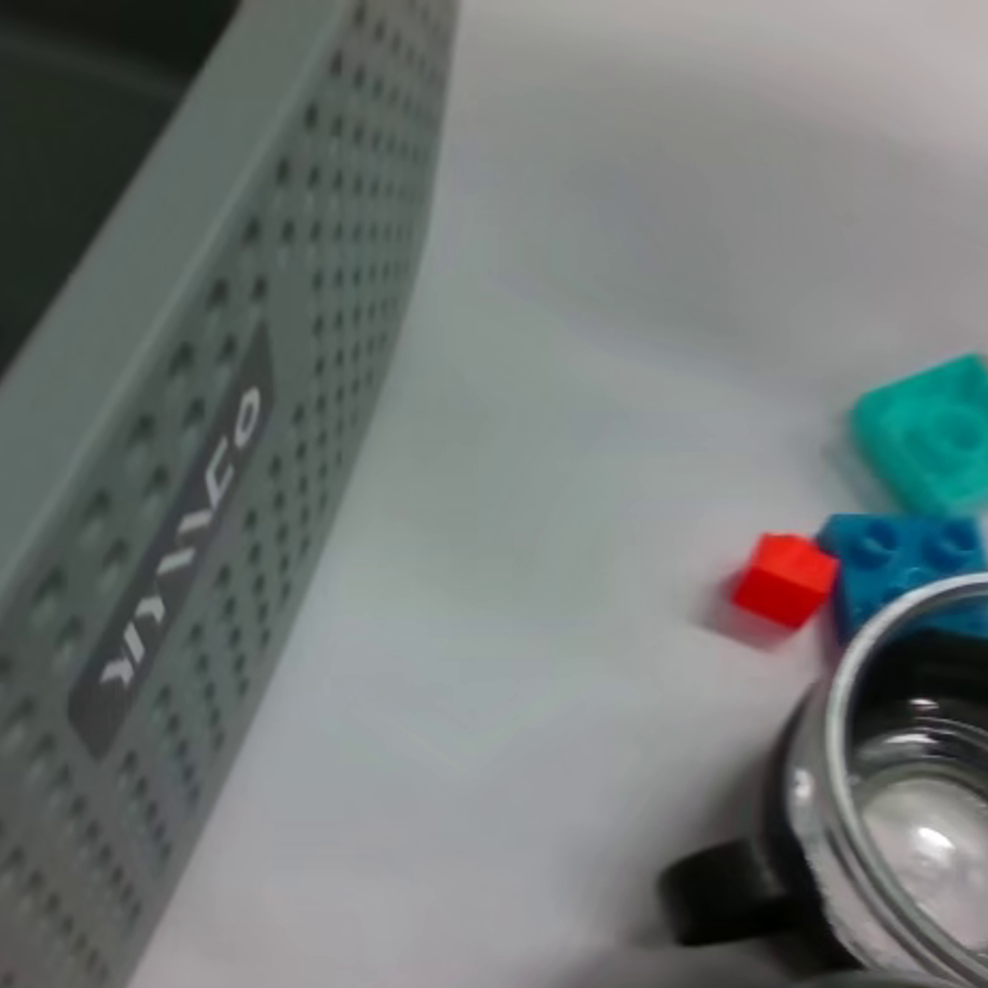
(1) distance from camera to the red block at pixel [784, 585], in inches? Tell me briefly.
Solution: Approximately 10.4 inches.
(2) If I'm looking through this camera, how far away is the teal block at pixel [942, 432], in inches? Tell me briefly.
Solution: Its depth is about 11.3 inches.
